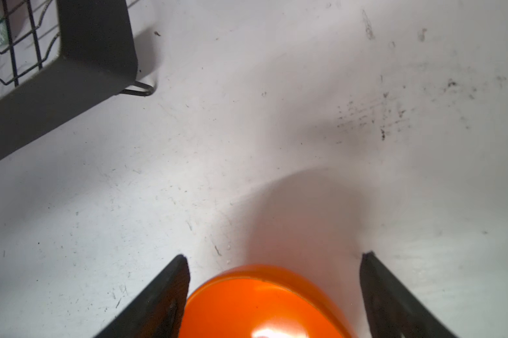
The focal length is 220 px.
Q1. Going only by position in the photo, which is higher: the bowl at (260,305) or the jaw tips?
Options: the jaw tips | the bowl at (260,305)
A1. the jaw tips

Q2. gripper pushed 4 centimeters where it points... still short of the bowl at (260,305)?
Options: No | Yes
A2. No

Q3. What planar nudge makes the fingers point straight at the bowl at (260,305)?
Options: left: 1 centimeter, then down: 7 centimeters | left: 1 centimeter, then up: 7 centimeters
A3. left: 1 centimeter, then down: 7 centimeters

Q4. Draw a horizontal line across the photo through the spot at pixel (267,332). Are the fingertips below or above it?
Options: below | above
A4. above

